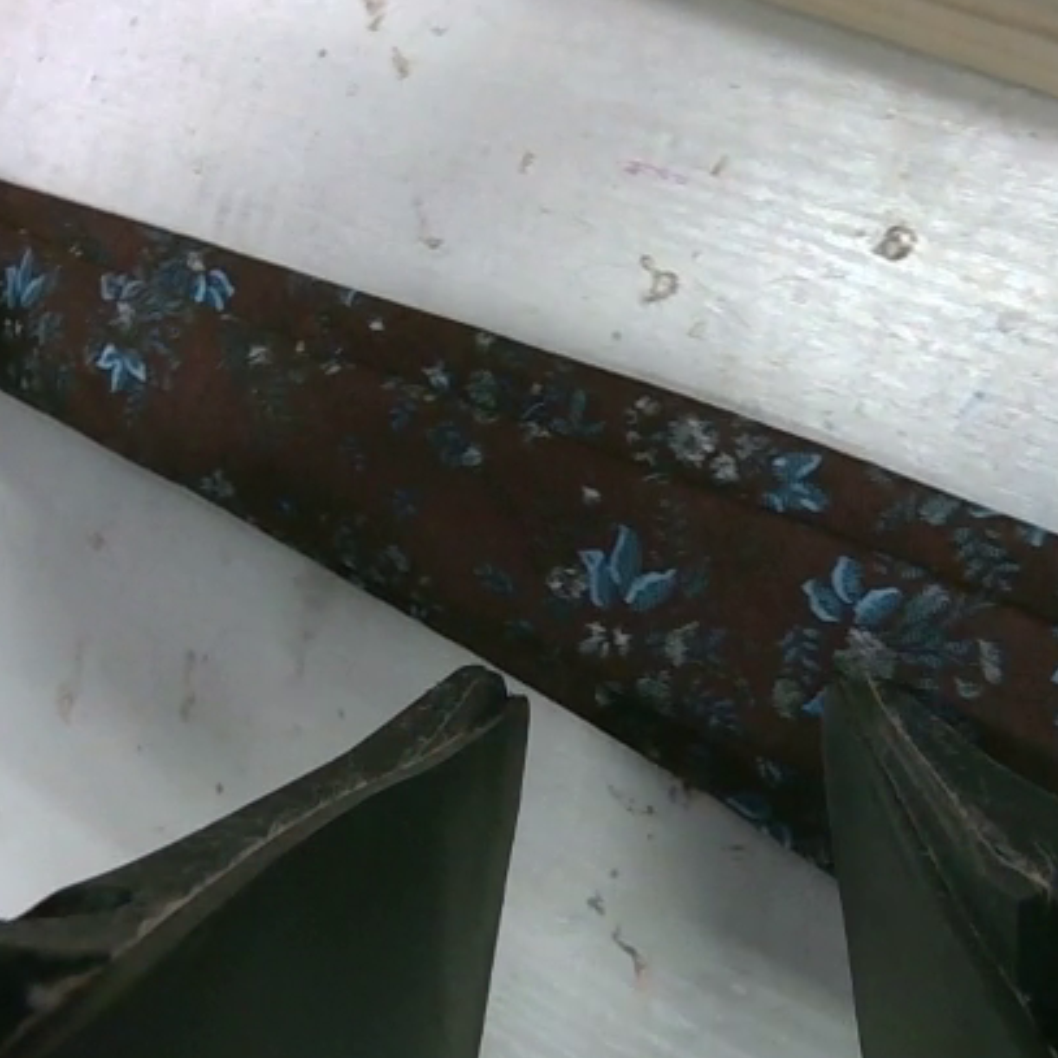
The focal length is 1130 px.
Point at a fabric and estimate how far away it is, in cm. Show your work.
Position in the image: (679, 562)
Opposite edges: (630, 742), (753, 421)
Apparent span = sqrt((753 - 630)^2 + (742 - 421)^2) = 344 px
Real span ≈ 5.2 cm
Depth = focal length * real span / apparent span = 1130 * 5.2 / 344 = 17.1 cm
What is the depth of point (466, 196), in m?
0.190
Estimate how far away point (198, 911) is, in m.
0.069
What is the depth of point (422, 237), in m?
0.195
